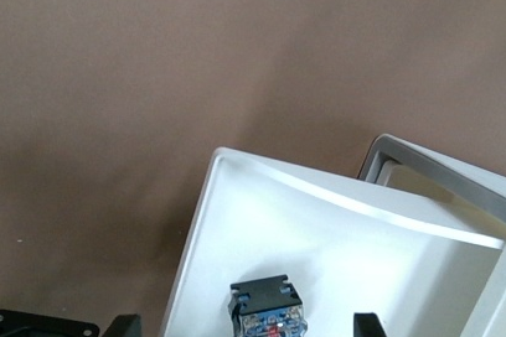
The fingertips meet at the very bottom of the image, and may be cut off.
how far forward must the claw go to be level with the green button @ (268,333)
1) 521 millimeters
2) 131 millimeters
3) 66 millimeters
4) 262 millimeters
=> 3)
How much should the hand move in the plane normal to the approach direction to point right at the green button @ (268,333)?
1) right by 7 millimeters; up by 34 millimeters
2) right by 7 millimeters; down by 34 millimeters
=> 2)
